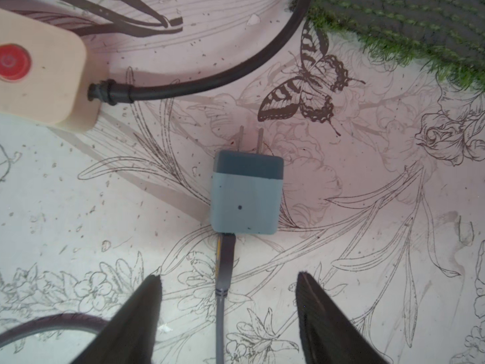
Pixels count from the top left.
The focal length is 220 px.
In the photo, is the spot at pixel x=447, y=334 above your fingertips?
No.
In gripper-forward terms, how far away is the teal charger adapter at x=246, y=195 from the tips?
46 mm or so.
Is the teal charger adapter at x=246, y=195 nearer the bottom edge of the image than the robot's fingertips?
No.
